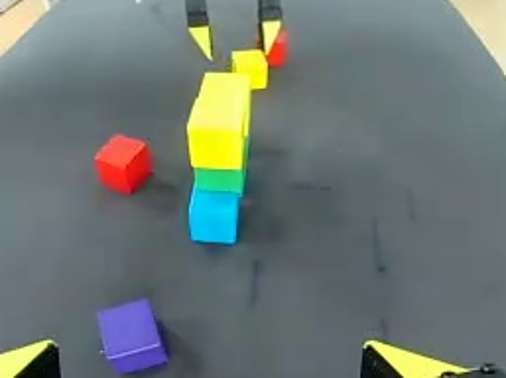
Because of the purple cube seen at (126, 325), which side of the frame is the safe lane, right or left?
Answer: right
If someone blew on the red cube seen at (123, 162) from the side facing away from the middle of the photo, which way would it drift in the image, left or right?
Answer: right
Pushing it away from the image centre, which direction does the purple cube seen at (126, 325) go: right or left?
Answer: left
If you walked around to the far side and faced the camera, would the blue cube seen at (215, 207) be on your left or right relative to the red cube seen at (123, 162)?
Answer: left
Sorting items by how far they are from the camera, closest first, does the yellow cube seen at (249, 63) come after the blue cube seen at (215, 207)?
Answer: yes
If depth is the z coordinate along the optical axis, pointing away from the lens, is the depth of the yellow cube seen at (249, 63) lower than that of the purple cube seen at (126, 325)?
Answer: no
